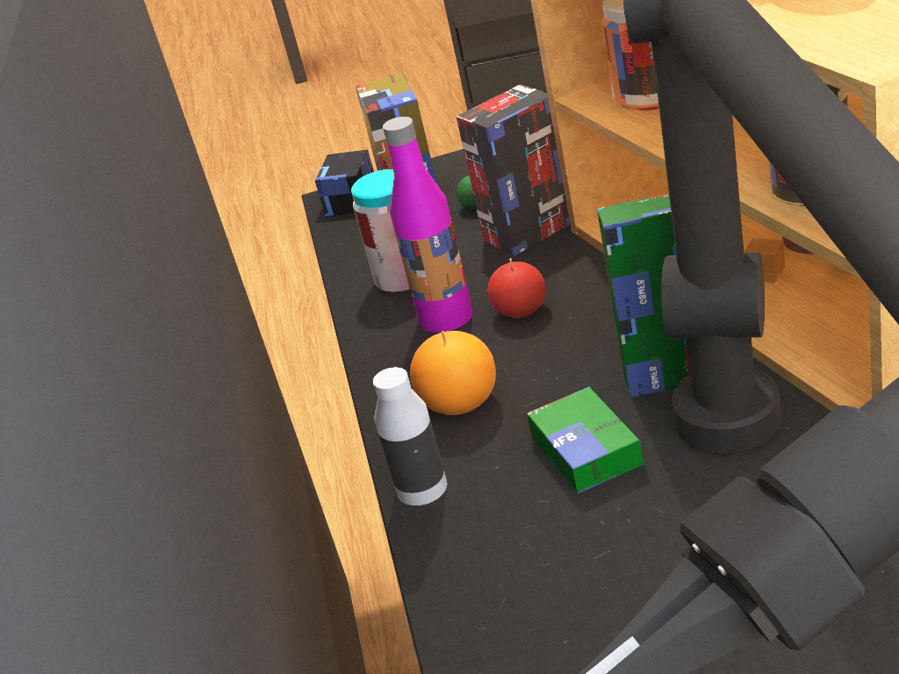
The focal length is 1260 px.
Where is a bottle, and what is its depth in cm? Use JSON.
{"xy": [407, 439], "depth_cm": 107.6}
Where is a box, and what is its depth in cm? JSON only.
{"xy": [585, 440], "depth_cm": 109.8}
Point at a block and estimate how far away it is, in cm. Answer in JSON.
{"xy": [769, 256], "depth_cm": 125.1}
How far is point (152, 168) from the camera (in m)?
1.158
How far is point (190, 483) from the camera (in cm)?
87.2
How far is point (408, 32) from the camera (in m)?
4.180
